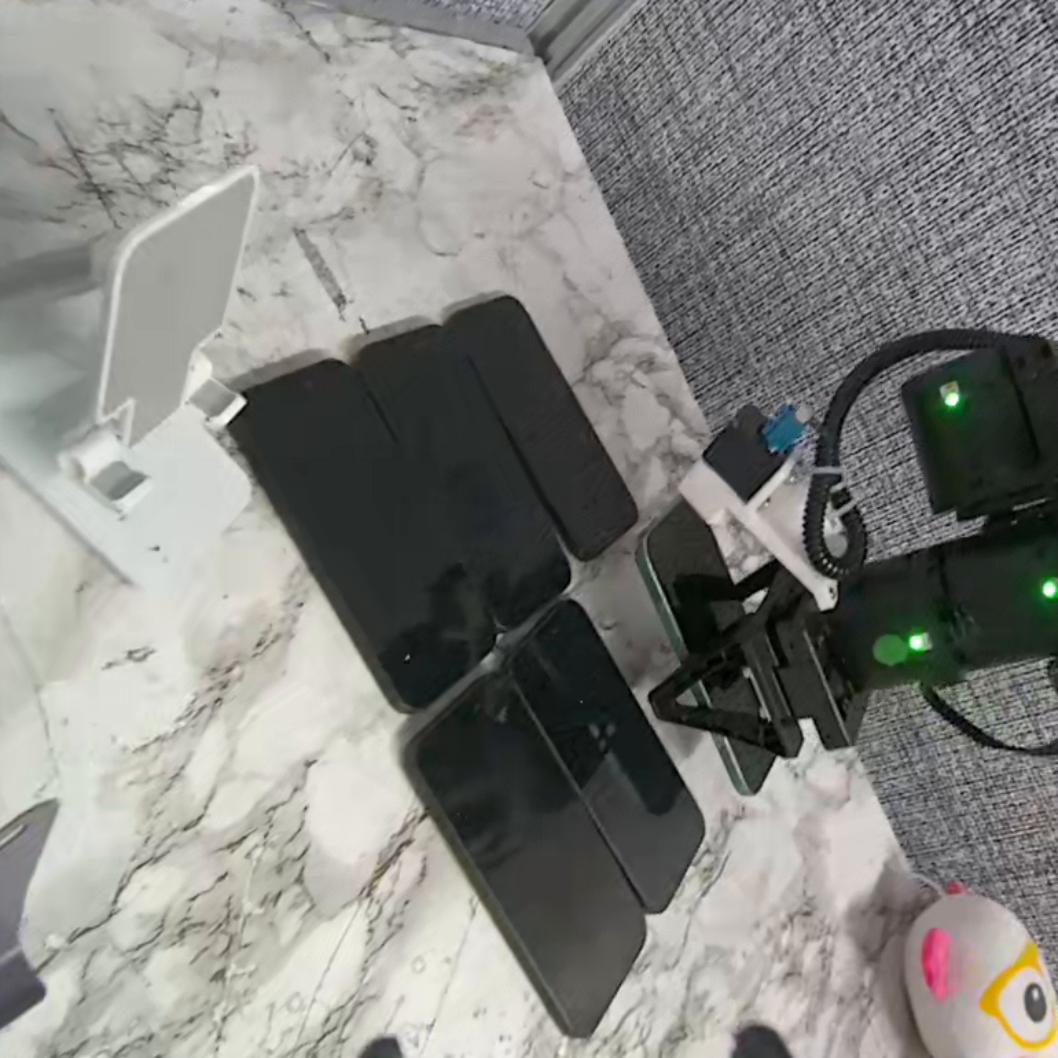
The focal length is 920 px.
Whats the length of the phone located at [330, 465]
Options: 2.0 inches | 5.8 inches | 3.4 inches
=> 5.8 inches
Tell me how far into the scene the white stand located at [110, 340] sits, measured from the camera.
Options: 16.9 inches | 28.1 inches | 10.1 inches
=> 10.1 inches
